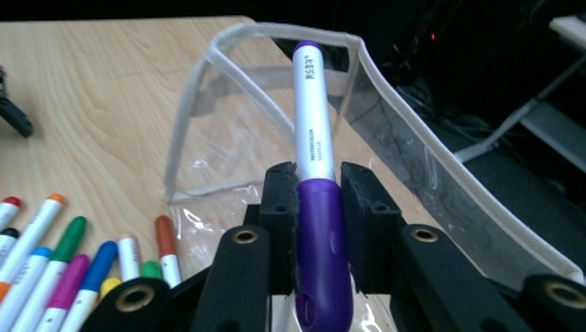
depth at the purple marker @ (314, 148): 10.6 cm
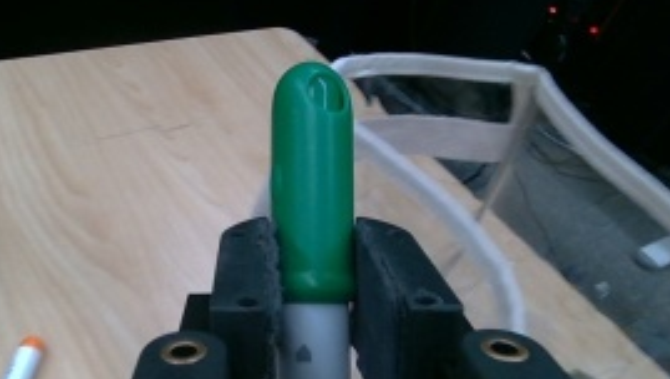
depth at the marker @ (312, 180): 9.8 cm
